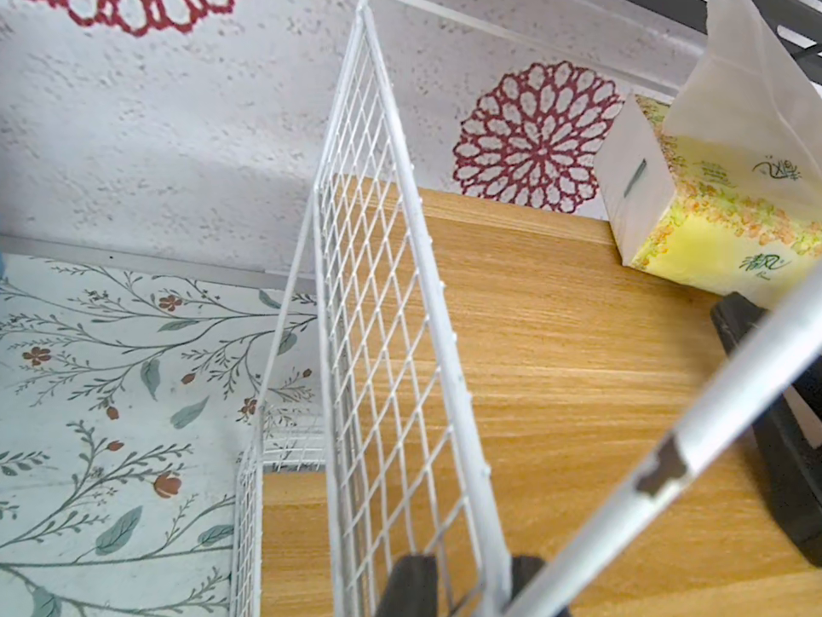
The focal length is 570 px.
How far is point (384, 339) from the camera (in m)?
0.178
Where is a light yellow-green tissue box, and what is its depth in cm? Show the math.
Pixel: (727, 222)
Opposite edges: (682, 283), (741, 149)
Apparent span = sqrt((741 - 682)**2 + (283 - 149)**2) = 146 px
True span ~ 6.6 cm
Distance = focal length * true span / apparent span = 570 * 6.6 / 146 = 25.8 cm
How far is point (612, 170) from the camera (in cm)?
29.0
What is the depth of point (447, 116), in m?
0.484
